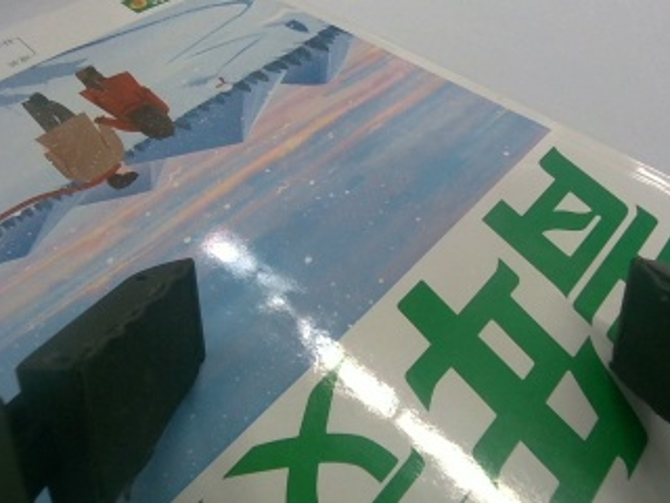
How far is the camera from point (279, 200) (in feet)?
0.41

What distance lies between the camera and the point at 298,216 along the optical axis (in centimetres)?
12.1

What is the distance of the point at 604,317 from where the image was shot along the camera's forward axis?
0.10 metres

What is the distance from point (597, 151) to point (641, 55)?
7.6 cm

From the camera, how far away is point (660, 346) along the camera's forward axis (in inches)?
2.75

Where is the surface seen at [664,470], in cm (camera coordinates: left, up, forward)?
(-6.1, -4.1, 8.0)

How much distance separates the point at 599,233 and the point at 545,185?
0.064 ft

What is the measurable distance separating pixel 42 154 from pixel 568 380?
156mm

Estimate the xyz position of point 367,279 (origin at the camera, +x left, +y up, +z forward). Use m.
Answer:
(-0.008, -0.007, 0.108)

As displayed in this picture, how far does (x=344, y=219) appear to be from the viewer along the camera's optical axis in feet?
0.39

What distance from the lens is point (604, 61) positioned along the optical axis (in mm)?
168

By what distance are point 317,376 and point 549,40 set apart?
165 millimetres

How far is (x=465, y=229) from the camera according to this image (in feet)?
0.38

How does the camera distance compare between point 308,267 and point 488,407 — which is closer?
point 488,407

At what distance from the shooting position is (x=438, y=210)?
0.12 metres

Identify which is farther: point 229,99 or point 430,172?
point 229,99

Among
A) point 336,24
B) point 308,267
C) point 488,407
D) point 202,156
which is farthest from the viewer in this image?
point 336,24
